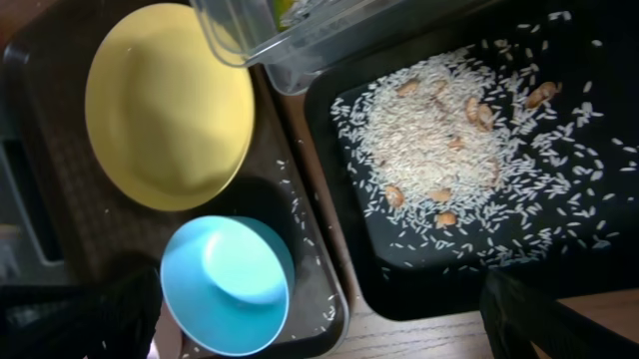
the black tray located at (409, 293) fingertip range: 19.1 centimeters.
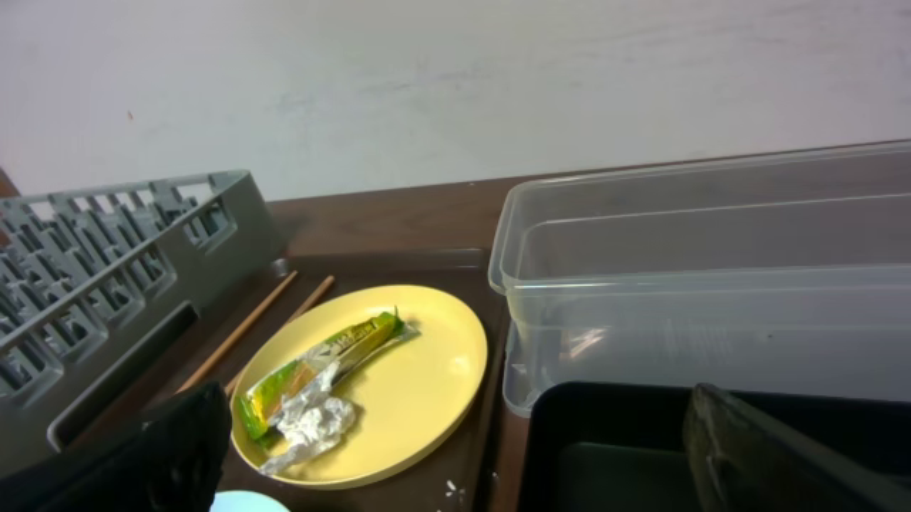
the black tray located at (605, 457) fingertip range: 19.8 centimeters.
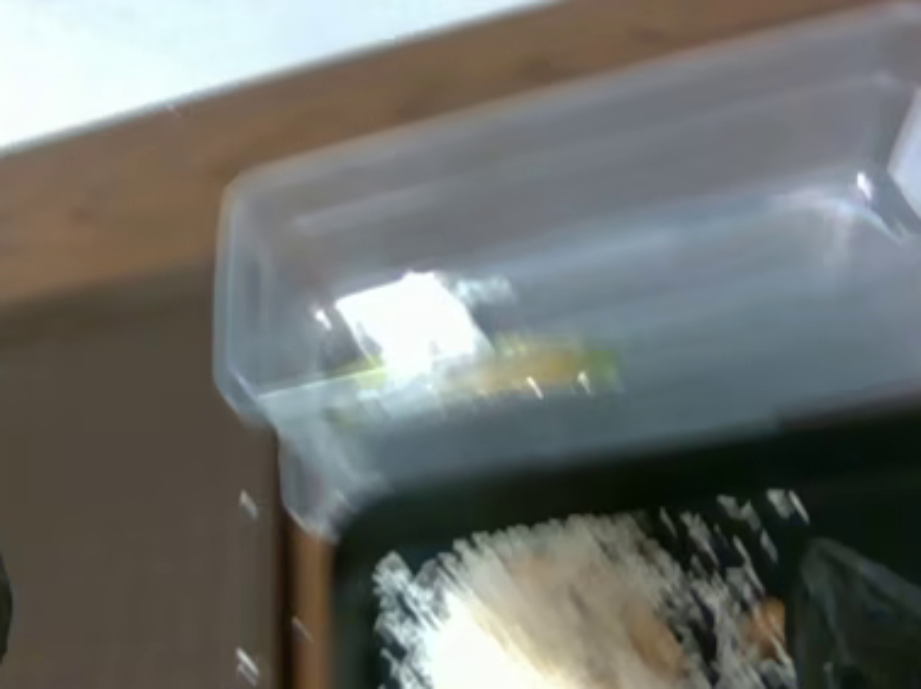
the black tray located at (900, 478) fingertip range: 29.2 centimeters.
